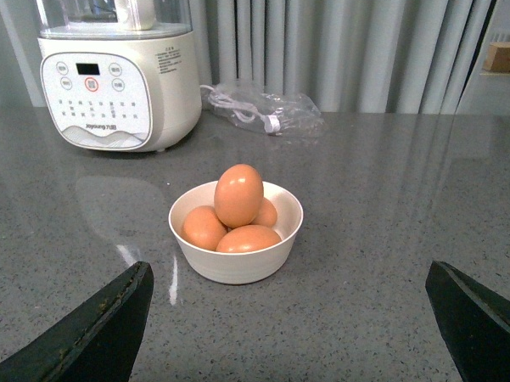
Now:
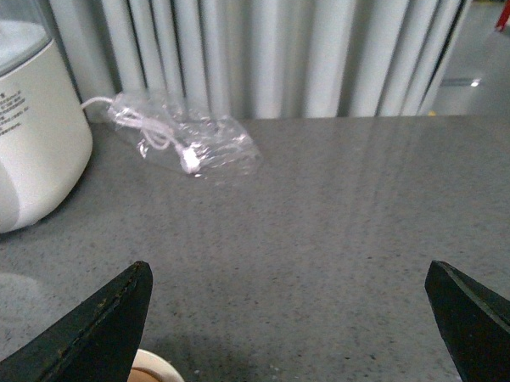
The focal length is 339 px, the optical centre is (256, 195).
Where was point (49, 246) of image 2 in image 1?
[175, 161]
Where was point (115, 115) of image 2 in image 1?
[214, 100]
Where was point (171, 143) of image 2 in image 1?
[257, 115]
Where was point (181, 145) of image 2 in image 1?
[264, 115]
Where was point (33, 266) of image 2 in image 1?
[166, 169]
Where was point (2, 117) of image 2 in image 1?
[169, 61]
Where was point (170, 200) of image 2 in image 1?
[258, 146]
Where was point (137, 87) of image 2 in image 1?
[231, 80]
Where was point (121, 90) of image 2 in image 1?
[219, 82]
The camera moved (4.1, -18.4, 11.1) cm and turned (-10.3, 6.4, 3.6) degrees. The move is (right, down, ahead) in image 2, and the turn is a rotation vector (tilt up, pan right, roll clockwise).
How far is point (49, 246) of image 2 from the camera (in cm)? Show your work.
Same point in image 1: (175, 161)
Lens distortion: small
Corrected for the turn = (175, 161) rotated by (10.3, -6.4, -3.6) degrees = (126, 102)
Parallax in y = 102 - 246 = -144 px
Pixels from centre = 102 - 195 = -93 px
Depth = (focal length * move down - pixels from centre * move ahead) / parallax = (339 * (-18.4) - (-93) * 11.1) / (-144) = (-6237.6 - (-1032.3)) / (-144) = -5205.3 / (-144) = 36.1 cm
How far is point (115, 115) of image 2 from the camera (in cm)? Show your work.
Same point in image 1: (214, 100)
Lens distortion: small
Corrected for the turn = (214, 100) rotated by (10.3, -6.4, -3.6) degrees = (162, 31)
Parallax in y = 31 - 115 = -84 px
Pixels from centre = 31 - 195 = -164 px
Depth = (focal length * move down - pixels from centre * move ahead) / parallax = (339 * (-18.4) - (-164) * 11.1) / (-84) = (-6237.6 - (-1820.4)) / (-84) = -4417.2 / (-84) = 52.6 cm
